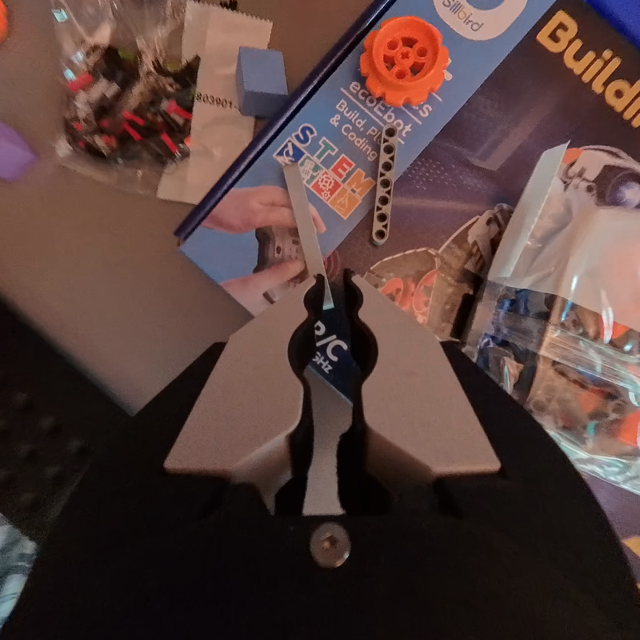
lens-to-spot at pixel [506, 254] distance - 14 centimeters
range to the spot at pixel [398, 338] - 10 centimeters
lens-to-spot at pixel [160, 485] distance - 6 centimeters
